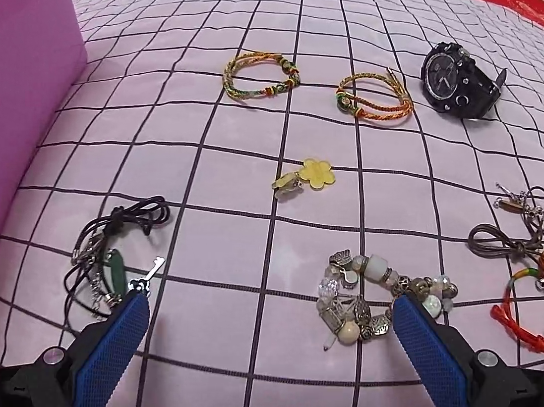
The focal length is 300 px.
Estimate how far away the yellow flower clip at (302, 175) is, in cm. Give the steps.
Actual size ~ 3.3 cm
Endpoints: (276, 178), (333, 172)
Size in pixels = sqrt((333 - 276)**2 + (178 - 172)**2) = 57 px
Distance = focal length * actual size / size in pixels = 300 * 3.3 / 57 = 17.4 cm
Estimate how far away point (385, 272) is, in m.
0.137
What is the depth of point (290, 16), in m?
0.271
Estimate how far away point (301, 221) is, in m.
0.156
